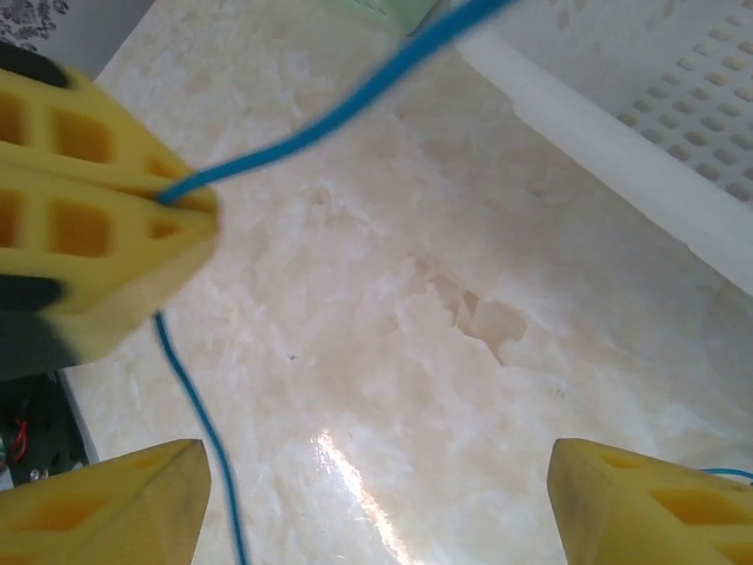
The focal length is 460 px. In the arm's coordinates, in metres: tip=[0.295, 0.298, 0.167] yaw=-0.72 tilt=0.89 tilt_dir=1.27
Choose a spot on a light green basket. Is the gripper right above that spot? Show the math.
Light green basket: at (401, 17)
Going straight down, the gripper lands at: (518, 454)
Error right in the picture ≈ -0.042 m
Error up in the picture ≈ 0.274 m
Picture right, in the arm's axes = (cos(yaw), sin(yaw)) = (cos(-0.72), sin(-0.72)) = (0.752, -0.659)
Picture up, in the arm's axes = (-sin(yaw), cos(yaw)) = (0.659, 0.752)
Move = error right × picture right + error up × picture up = -0.042 × (0.752, -0.659) + 0.274 × (0.659, 0.752) = (0.149, 0.234) m
Target = tip + move = (0.295, 0.298) + (0.149, 0.234) = (0.444, 0.532) m
Length of the move = √(0.149² + 0.234²) = 0.277 m
Lined up (within 0.02 m)? 0.277 ≥ 0.02, so no
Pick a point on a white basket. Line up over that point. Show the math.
White basket: at (637, 85)
Going straight down, the gripper lands at: (518, 454)
Error right in the picture ≈ 0.081 m
Error up in the picture ≈ 0.182 m
Picture right, in the arm's axes = (cos(yaw), sin(yaw)) = (cos(-0.72), sin(-0.72)) = (0.752, -0.659)
Picture up, in the arm's axes = (-sin(yaw), cos(yaw)) = (0.659, 0.752)
Move = error right × picture right + error up × picture up = 0.081 × (0.752, -0.659) + 0.182 × (0.659, 0.752) = (0.181, 0.083) m
Target = tip + move = (0.295, 0.298) + (0.181, 0.083) = (0.476, 0.381) m
Length of the move = √(0.181² + 0.083²) = 0.199 m
Lined up before the move (within 0.02 m)? 0.199 ≥ 0.02, so no
